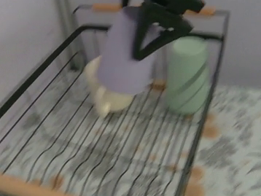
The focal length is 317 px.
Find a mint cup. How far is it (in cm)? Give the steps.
Pixel: (186, 74)
Edge pixels: (184, 114), (191, 36)
Span in the image = √((191 − 184)² + (114 − 36)²) = 78 px
True span ≈ 15.4 cm
Distance = focal length × true span / span in the image = 317 × 15.4 / 78 = 62.6 cm
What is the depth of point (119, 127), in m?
0.665
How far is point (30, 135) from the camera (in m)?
0.689
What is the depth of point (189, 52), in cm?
56.4
